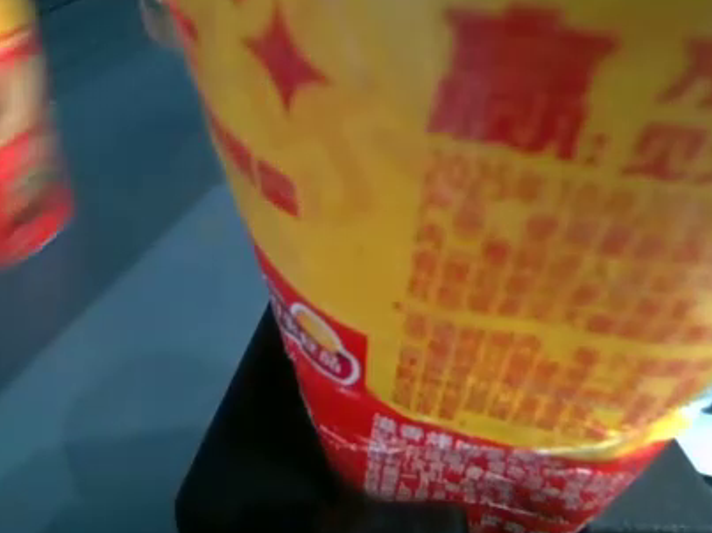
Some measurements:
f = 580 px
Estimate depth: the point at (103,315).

Estimated at 0.277 metres.

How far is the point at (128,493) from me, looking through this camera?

Approximately 0.224 metres.

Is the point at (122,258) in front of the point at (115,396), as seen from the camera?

no

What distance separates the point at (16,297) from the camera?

0.273 metres or so.

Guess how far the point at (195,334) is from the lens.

Close to 0.280 metres.

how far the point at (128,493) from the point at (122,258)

I'd say 0.126 metres.

